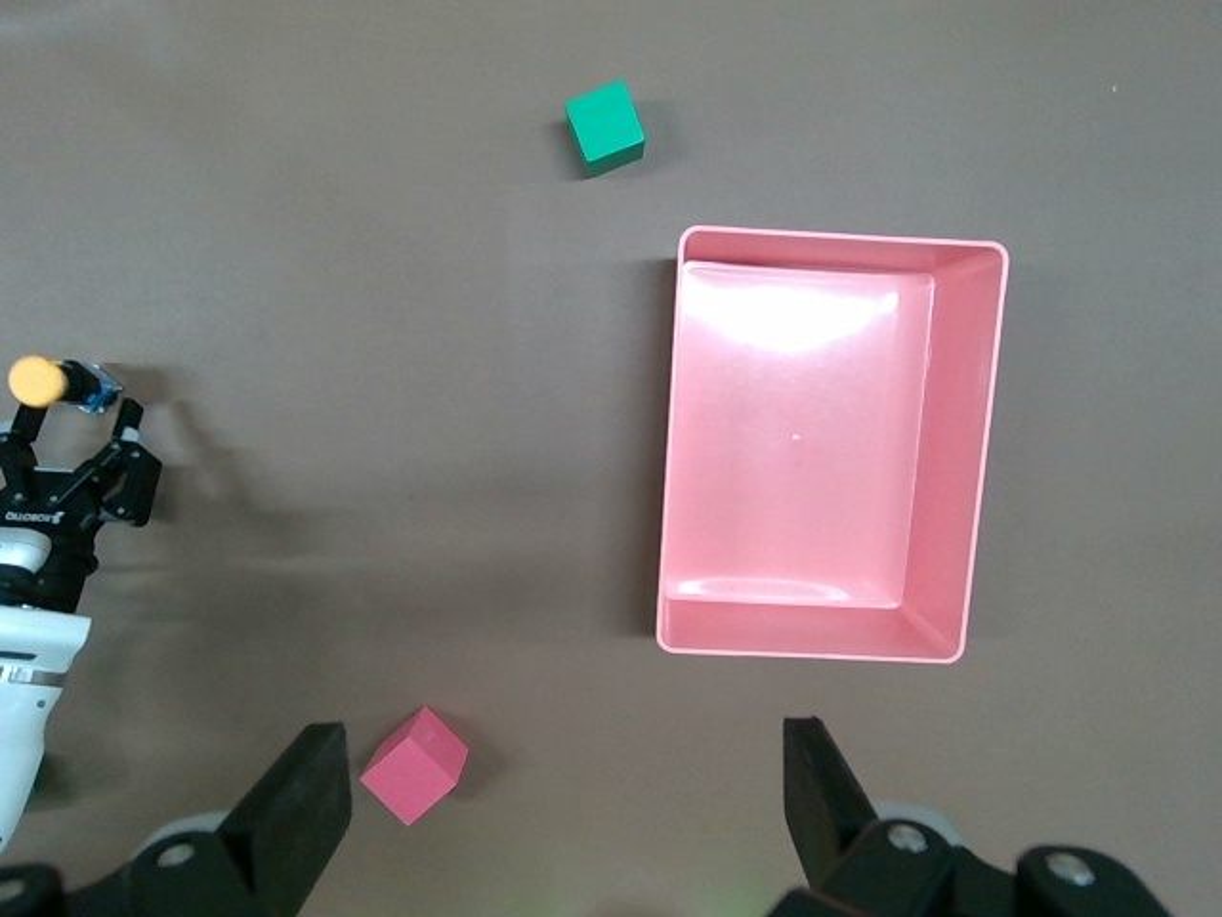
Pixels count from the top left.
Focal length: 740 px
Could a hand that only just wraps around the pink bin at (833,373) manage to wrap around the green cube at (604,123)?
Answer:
yes
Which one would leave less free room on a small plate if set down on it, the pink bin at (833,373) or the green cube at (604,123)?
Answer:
the pink bin
